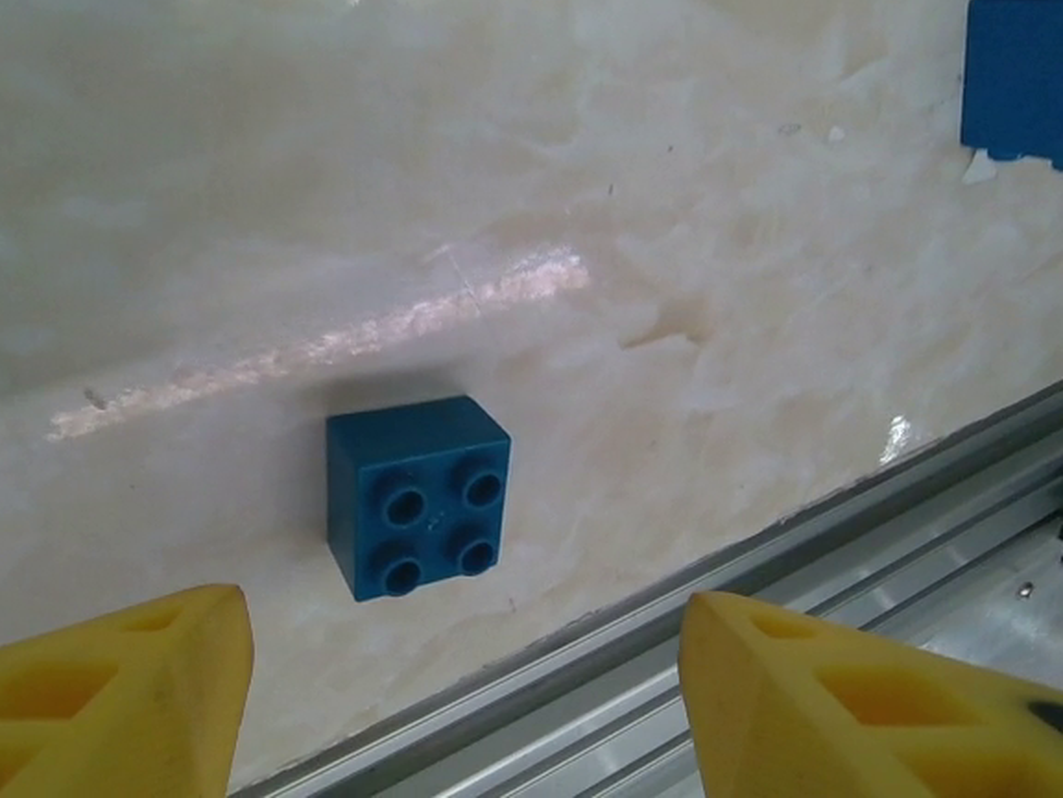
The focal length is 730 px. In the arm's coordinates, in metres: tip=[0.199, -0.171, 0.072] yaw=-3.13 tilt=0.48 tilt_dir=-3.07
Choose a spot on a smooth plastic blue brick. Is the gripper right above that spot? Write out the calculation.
Smooth plastic blue brick: pixel (416, 497)
Where the gripper would land: (345, 452)
Offset right in the image ~ 0.011 m
Offset up in the image ~ -0.009 m
Image right, in the arm's axes = (cos(yaw), sin(yaw)) = (cos(-3.13), sin(-3.13)) = (-1.000, -0.012)
Image up, in the arm's axes = (-sin(yaw), cos(yaw)) = (0.012, -1.000)
Move = offset right * image right + offset up * image up = 0.011 * (-1.000, -0.012) + (-0.009) * (0.012, -1.000) = (-0.011, 0.009) m
Target = tip + move = (0.199, -0.171) + (-0.011, 0.009) = (0.188, -0.162) m
Length of the move = sqrt((-0.011)**2 + 0.009**2) = 0.014 m
Lined up (within 0.02 m)? 0.014 < 0.02, so yes
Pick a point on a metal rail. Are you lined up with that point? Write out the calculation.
Metal rail: pixel (879, 549)
Where the gripper would land: (345, 452)
Offset right in the image ~ 0.203 m
Offset up in the image ~ -0.103 m
Image right, in the arm's axes = (cos(yaw), sin(yaw)) = (cos(-3.13), sin(-3.13)) = (-1.000, -0.012)
Image up, in the arm's axes = (-sin(yaw), cos(yaw)) = (0.012, -1.000)
Move = offset right * image right + offset up * image up = 0.203 * (-1.000, -0.012) + (-0.103) * (0.012, -1.000) = (-0.204, 0.101) m
Target = tip + move = (0.199, -0.171) + (-0.204, 0.101) = (-0.005, -0.070) m
Length of the move = sqrt((-0.204)**2 + 0.101**2) = 0.228 m
Lined up (within 0.02 m)? 0.228 >= 0.02, so no
